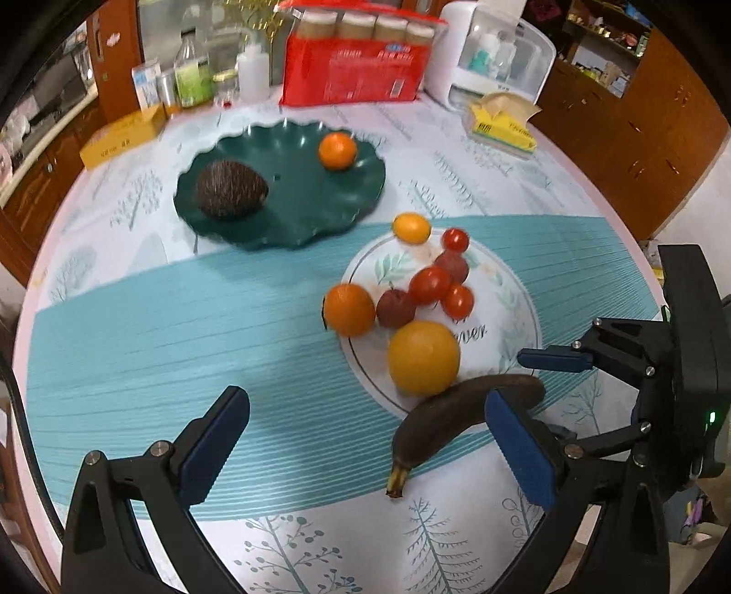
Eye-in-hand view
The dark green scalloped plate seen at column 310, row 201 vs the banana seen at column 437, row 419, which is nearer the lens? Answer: banana
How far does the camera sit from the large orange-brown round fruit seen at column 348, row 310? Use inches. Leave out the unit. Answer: 7.5
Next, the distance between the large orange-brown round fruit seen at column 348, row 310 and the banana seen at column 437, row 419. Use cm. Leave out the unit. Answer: 9.3
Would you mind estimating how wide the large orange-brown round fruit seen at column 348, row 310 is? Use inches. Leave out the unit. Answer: 1.5
